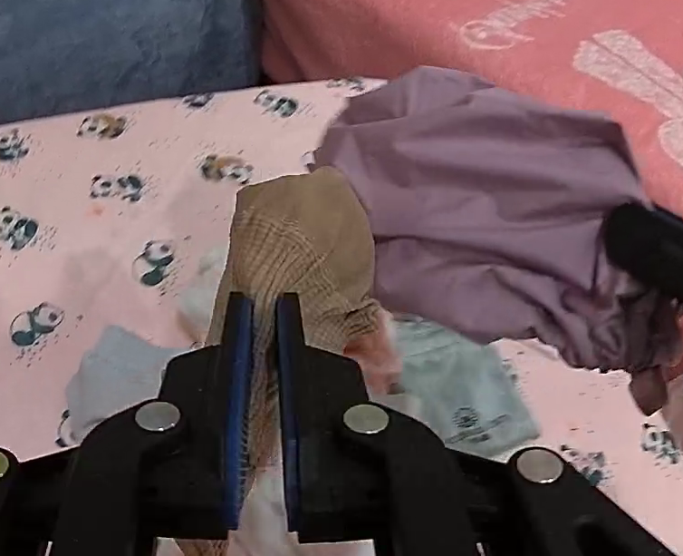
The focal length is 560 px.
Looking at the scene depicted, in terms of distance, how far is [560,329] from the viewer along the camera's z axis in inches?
6.25

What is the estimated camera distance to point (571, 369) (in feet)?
1.100

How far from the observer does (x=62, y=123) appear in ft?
1.187

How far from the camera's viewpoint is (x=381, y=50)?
0.526 m

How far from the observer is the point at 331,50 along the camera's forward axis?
1.882 ft

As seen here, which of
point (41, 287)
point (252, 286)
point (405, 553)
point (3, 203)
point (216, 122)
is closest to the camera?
point (405, 553)

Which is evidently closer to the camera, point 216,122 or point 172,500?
point 172,500

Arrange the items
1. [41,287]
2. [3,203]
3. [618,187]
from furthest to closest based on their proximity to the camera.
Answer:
[3,203], [41,287], [618,187]

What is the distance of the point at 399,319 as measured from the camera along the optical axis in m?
0.321

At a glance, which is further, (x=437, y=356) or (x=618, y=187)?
(x=437, y=356)

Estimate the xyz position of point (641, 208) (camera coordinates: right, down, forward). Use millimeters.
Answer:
(88, -16, 145)

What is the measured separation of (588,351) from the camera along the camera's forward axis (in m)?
0.159

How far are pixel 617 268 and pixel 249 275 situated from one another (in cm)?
10.4

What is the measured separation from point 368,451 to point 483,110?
0.383 ft

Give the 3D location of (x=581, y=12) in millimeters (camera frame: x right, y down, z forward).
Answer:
(301, -301, 575)

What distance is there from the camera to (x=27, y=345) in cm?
26.4

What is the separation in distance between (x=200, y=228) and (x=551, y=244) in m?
0.234

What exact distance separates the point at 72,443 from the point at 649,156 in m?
0.474

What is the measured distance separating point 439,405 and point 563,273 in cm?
16.3

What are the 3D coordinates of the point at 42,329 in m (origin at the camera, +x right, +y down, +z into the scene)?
(-0.160, 0.034, 0.272)

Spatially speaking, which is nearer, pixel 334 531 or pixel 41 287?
pixel 334 531

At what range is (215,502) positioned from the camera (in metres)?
0.072

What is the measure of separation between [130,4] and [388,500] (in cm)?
59.7
